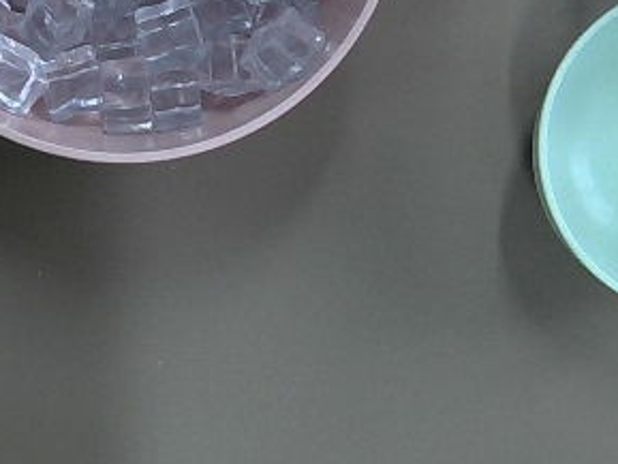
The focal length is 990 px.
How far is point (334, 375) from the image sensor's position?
446mm

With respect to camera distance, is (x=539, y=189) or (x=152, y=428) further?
(x=152, y=428)

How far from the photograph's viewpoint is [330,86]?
1.463 ft

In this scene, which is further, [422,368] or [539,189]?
[422,368]

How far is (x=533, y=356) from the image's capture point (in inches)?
17.92

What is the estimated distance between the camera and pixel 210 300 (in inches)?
17.35

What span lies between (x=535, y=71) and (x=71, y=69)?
0.684 feet

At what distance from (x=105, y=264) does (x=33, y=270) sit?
0.107 ft

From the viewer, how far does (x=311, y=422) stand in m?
0.45

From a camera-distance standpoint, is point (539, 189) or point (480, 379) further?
point (480, 379)

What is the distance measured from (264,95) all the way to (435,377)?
0.506 feet

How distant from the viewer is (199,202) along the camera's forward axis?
1.443 feet

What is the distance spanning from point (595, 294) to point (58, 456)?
0.816 feet

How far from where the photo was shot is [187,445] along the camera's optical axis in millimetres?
440

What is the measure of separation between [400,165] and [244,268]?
8.4 centimetres

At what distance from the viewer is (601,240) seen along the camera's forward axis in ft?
1.45

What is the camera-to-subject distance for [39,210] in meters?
0.43

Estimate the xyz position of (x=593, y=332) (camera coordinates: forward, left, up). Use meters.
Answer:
(0.458, -0.125, -0.044)

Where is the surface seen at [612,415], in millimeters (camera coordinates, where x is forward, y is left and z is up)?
(458, -133, -81)

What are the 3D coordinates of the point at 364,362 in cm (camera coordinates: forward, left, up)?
(44.8, -2.4, -5.8)

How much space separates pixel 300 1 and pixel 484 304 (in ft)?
0.53
